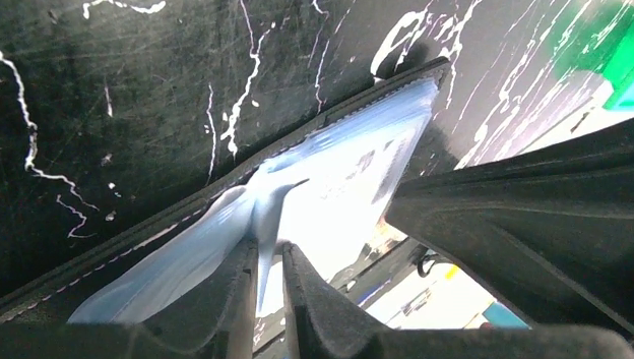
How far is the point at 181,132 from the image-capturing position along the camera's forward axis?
91 mm

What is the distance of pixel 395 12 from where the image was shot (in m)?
0.121

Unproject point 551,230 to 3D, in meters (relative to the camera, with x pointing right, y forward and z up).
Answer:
(0.071, 0.140, -0.016)

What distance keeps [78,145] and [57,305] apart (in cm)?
4.1

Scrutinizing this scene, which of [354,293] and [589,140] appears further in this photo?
[354,293]

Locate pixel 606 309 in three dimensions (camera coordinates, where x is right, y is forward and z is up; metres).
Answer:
(0.084, 0.135, -0.038)

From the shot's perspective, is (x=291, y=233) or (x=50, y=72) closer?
(x=50, y=72)

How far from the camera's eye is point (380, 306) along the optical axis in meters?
0.550

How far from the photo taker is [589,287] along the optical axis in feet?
0.452

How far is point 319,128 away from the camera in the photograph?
126 millimetres

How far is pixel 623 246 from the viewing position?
0.133m

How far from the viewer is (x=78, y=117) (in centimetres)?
7.0

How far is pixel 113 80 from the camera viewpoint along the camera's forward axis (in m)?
0.071

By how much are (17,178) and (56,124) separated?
12mm

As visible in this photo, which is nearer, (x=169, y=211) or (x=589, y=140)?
(x=169, y=211)

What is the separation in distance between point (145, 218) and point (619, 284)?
0.139 m

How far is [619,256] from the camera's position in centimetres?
13.5

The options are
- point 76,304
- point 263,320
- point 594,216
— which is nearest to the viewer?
point 76,304

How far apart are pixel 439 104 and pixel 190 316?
0.152 m

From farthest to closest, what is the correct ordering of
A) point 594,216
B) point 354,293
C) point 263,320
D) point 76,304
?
point 354,293, point 263,320, point 594,216, point 76,304

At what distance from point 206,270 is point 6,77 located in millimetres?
74

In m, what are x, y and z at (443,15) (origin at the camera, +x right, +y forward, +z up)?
(0.039, 0.143, 0.051)

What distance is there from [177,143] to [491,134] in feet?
0.896
